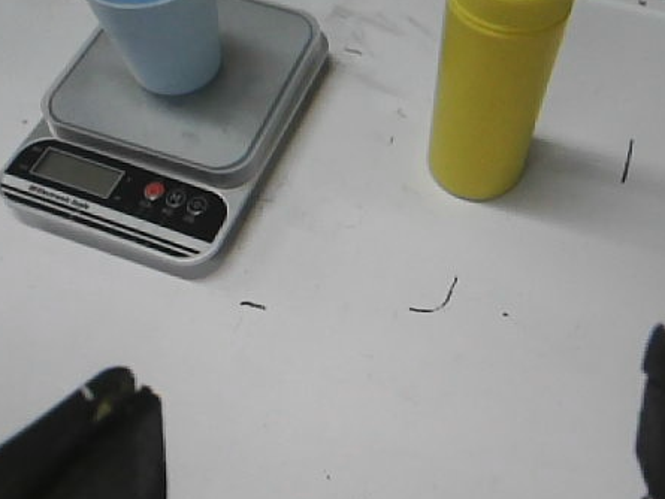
Question: Would you say the point at [574, 451] sits under 17 centimeters away from the camera?
Answer: No

Question: What's the as-the-crow-flies distance from the point at [241, 310] to the point at [112, 177]? [centimeters] Reply in plain English.
Answer: The distance of the point at [241, 310] from the point at [112, 177] is about 11.6 centimeters.

Question: Please report the distance between the lens and the point at [63, 129]. [centimeters] Reply in plain English.
Answer: The point at [63, 129] has a depth from the camera of 46.4 centimeters.

Question: I'm wondering how far the point at [199, 392] is from the point at [574, 451]. [centimeters] Reply in plain English.
Answer: The distance of the point at [574, 451] from the point at [199, 392] is about 20.2 centimeters.

Question: How far into the scene is the point at [112, 177], counting from the camera? [centimeters] Reply in plain English.
Answer: The point at [112, 177] sits 45.9 centimeters from the camera.

Question: how far is the point at [63, 129] from the point at [395, 271] in real life
[centimeters] Reply in plain English.
Answer: The point at [63, 129] lies at a distance from the point at [395, 271] of about 22.2 centimeters.

Question: please estimate depth for the point at [241, 310]
[centimeters] Reply in plain English.
Answer: From the lens, the point at [241, 310] is about 43.5 centimeters away.

Question: Could you estimate how far the point at [441, 405] is from the camera? [centimeters] Reply in plain English.
Answer: The z-distance from the camera to the point at [441, 405] is 40.1 centimeters.

